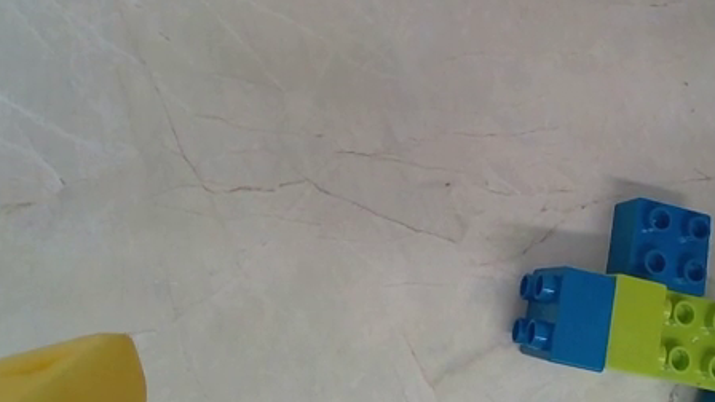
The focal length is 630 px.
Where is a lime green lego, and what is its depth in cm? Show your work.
Position in the image: (672, 335)
Edge pixels: (662, 376), (680, 294)
Span in pixels = sqrt((680 - 662)**2 + (376 - 294)**2) = 84 px
Actual span ~ 3.1 cm
Depth = focal length * actual span / span in pixels = 630 * 3.1 / 84 = 23.2 cm
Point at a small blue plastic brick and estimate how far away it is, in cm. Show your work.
Position in the image: (562, 327)
Edge pixels: (556, 360), (572, 268)
Span in pixels = sqrt((572 - 556)**2 + (360 - 268)**2) = 93 px
Actual span ~ 3.0 cm
Depth = focal length * actual span / span in pixels = 630 * 3.0 / 93 = 20.3 cm
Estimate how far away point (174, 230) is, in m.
0.218
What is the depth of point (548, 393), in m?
0.231
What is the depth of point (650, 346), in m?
0.210
